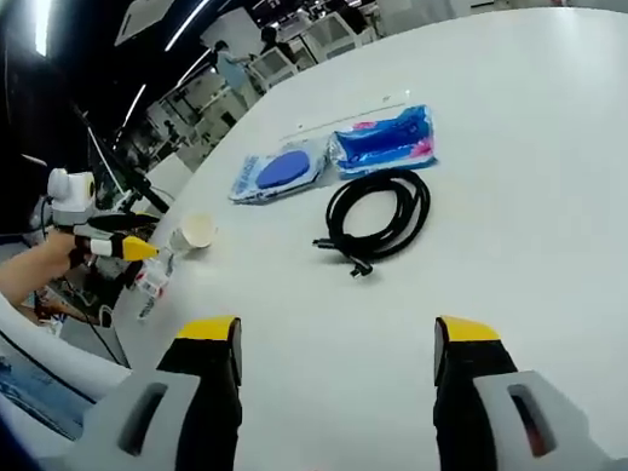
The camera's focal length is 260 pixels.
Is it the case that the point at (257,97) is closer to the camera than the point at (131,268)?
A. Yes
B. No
B.
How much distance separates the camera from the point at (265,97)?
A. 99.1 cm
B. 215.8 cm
A.
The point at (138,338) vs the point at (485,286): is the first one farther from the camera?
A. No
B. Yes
B.
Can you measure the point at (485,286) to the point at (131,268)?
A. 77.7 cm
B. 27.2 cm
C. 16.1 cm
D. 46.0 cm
A.
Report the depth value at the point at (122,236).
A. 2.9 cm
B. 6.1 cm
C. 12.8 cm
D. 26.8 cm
D.
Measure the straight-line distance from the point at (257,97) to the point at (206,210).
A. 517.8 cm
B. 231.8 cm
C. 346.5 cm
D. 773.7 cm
C.
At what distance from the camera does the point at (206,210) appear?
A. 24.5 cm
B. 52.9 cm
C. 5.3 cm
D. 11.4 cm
B.
